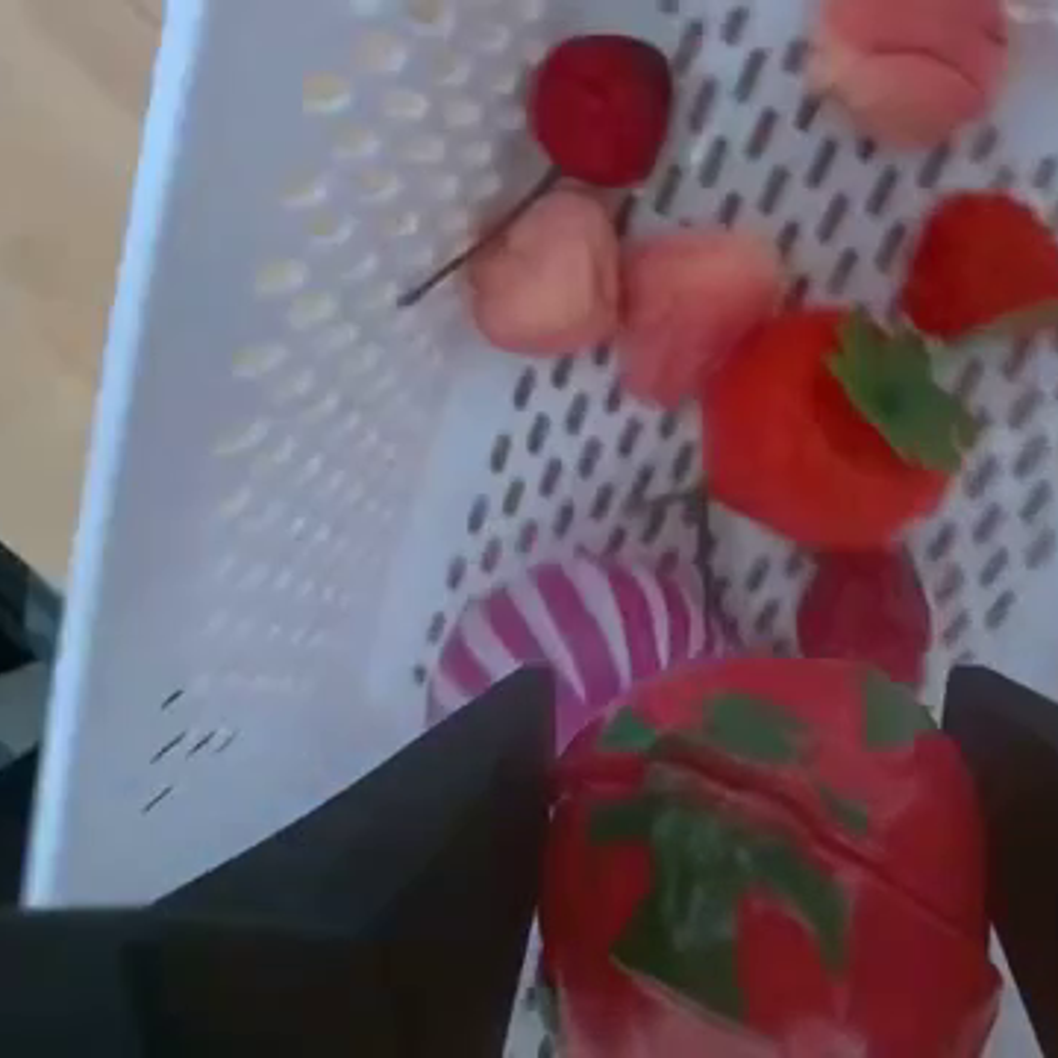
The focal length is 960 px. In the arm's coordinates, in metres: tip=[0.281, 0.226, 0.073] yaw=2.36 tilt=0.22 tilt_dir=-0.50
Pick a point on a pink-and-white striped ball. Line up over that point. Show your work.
Pink-and-white striped ball: pixel (580, 636)
Where the gripper would land: (765, 699)
Error right in the image ≈ -0.035 m
Error up in the image ≈ -0.021 m (as if seen from straight overhead; perspective puts the point's pixel above the landing spot)
Image right, in the arm's axes = (cos(yaw), sin(yaw)) = (cos(2.36), sin(2.36)) = (-0.710, 0.704)
Image up, in the arm's axes = (-sin(yaw), cos(yaw)) = (-0.704, -0.710)
Move = error right · image right + error up · image up = -0.035 · (-0.710, 0.704) + (-0.021) · (-0.704, -0.710) = (0.040, -0.010) m
Goal = tip + move = (0.281, 0.226) + (0.040, -0.010) = (0.321, 0.216) m
Length of the move = √(0.040² + (-0.010)²) = 0.041 m
Lined up already (within 0.02 m)? 0.041 ≥ 0.02, so no
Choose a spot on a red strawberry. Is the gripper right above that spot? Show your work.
Red strawberry: pixel (836, 418)
Where the gripper would land: (765, 699)
Error right in the image ≈ 0.004 m
Error up in the image ≈ 0.018 m
Image right, in the arm's axes = (cos(yaw), sin(yaw)) = (cos(2.36), sin(2.36)) = (-0.710, 0.704)
Image up, in the arm's axes = (-sin(yaw), cos(yaw)) = (-0.704, -0.710)
Move = error right · image right + error up · image up = 0.004 · (-0.710, 0.704) + 0.018 · (-0.704, -0.710) = (-0.016, -0.010) m
Goal = tip + move = (0.281, 0.226) + (-0.016, -0.010) = (0.265, 0.216) m
Length of the move = √((-0.016)² + (-0.010)²) = 0.019 m
Lined up (within 0.02 m)? 0.019 < 0.02, so yes
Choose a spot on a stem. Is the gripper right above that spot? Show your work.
Stem: pixel (518, 210)
Where the gripper would land: (765, 699)
Error right in the image ≈ -0.051 m
Error up in the image ≈ 0.046 m
Image right, in the arm's axes = (cos(yaw), sin(yaw)) = (cos(2.36), sin(2.36)) = (-0.710, 0.704)
Image up, in the arm's axes = (-sin(yaw), cos(yaw)) = (-0.704, -0.710)
Move = error right · image right + error up · image up = -0.051 · (-0.710, 0.704) + 0.046 · (-0.704, -0.710) = (0.004, -0.069) m
Goal = tip + move = (0.281, 0.226) + (0.004, -0.069) = (0.285, 0.157) m
Length of the move = √(0.004² + (-0.069)²) = 0.069 m
Lined up (within 0.02 m)? 0.069 ≥ 0.02, so no
